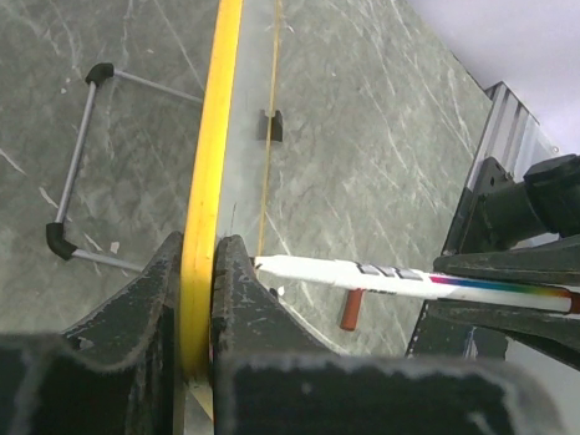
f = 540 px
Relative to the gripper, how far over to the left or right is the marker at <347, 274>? It's 4.9 cm right.
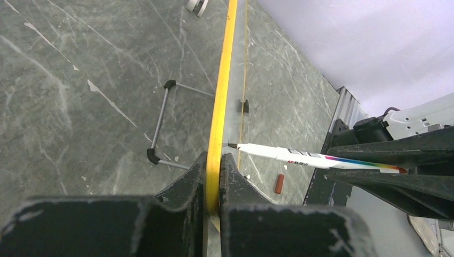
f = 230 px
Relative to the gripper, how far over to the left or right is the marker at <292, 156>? It's 5.2 cm right.
